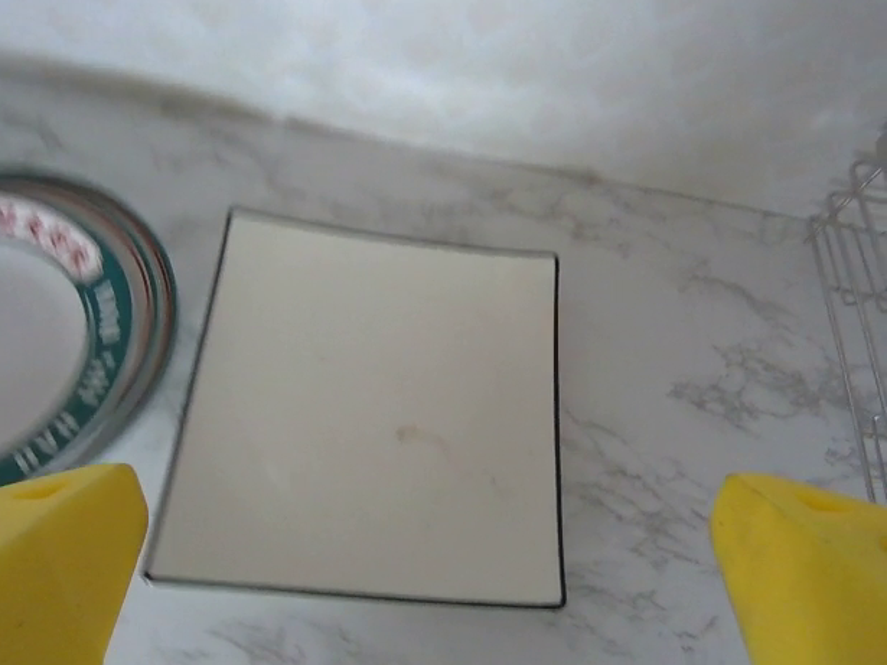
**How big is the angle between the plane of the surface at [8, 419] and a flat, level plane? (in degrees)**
13

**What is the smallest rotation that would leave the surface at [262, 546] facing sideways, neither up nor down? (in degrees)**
84

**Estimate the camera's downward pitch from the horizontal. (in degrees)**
65

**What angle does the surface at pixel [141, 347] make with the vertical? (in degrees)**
54

